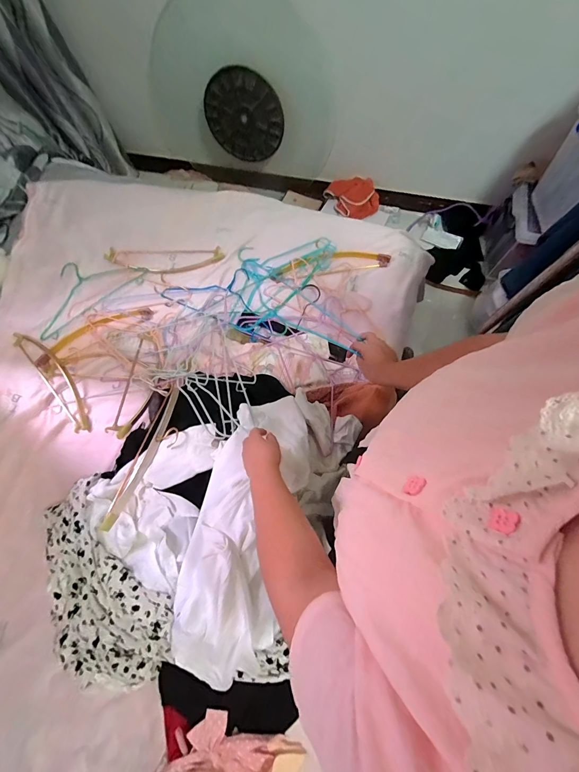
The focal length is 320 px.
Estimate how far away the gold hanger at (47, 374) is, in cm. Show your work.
Edge pixels: (20, 333), (89, 432)
Actual size ≈ 35.9 cm
Size in the image = √((89 - 20)² + (432 - 333)²) = 121 px
Distance from the camera = focal length · actual size / size in the image = 320 · 35.9 / 121 = 94.9 cm
